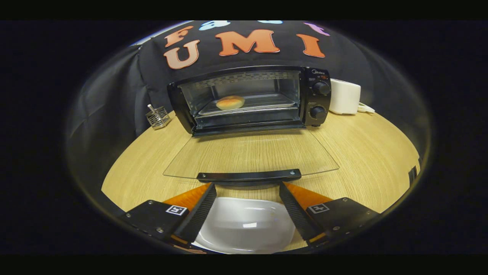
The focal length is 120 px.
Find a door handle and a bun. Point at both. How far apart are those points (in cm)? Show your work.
Door handle: at (248, 176), depth ≈ 15.5 cm
Bun: at (230, 102), depth ≈ 28.2 cm
Difference in the image plane ≈ 16.4 cm
Depth difference = 28.2 - 15.5 = 12.7 cm
Distance = √(difference in the image plane² + depth difference²) = √(16.4² + 12.7²) = 20.7 cm
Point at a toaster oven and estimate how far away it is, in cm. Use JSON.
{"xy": [249, 99], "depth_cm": 35.8}
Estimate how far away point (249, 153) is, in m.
0.248
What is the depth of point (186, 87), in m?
0.241
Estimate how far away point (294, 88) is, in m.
0.251
